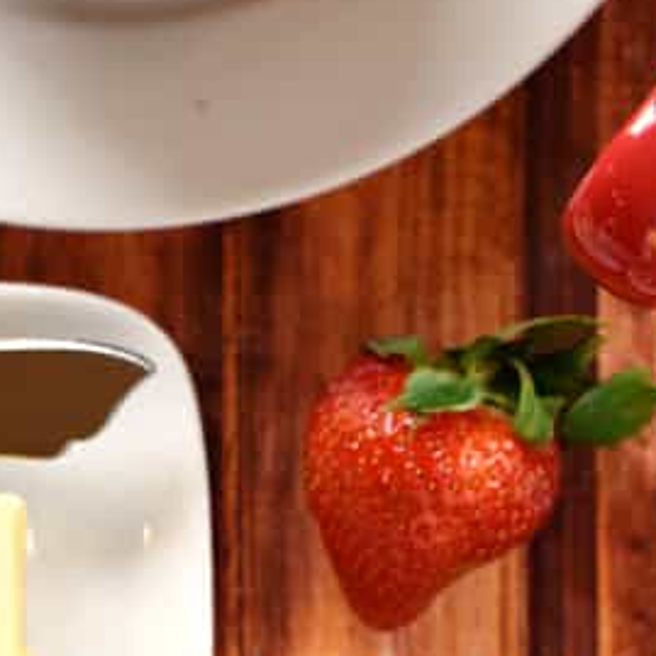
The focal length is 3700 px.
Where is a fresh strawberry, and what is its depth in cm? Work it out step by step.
Pixel: (454, 452)
Endpoints: (325, 545), (601, 342)
Size in the image = √((601 - 325)² + (545 - 342)²) = 343 px
True size ≈ 5.2 cm
Distance = focal length · true size / size in the image = 3700 · 5.2 / 343 = 56.1 cm
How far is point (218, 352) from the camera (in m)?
0.588
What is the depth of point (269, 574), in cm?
58.7
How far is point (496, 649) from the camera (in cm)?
58.7
